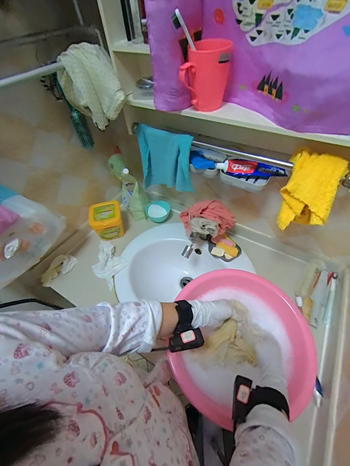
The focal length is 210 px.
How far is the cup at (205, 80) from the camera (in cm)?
44.1
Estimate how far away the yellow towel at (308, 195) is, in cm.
44.7
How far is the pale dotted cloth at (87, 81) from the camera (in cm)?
51.4
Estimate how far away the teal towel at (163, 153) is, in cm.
64.8
